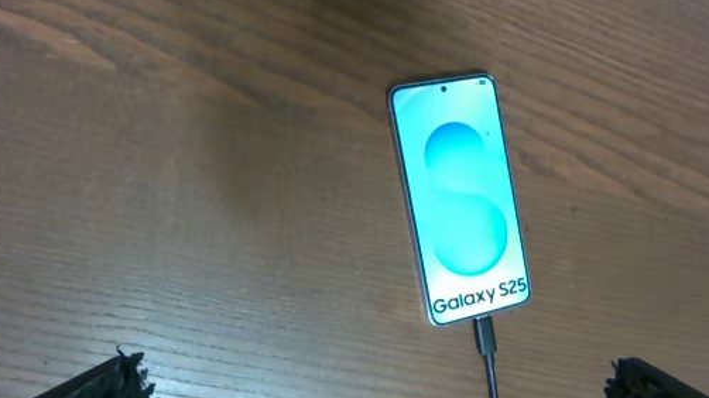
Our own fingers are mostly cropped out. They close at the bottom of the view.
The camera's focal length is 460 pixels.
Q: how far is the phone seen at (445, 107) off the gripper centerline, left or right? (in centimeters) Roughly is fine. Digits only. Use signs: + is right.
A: 5
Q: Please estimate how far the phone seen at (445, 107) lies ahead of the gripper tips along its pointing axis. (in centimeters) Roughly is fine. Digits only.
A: 21
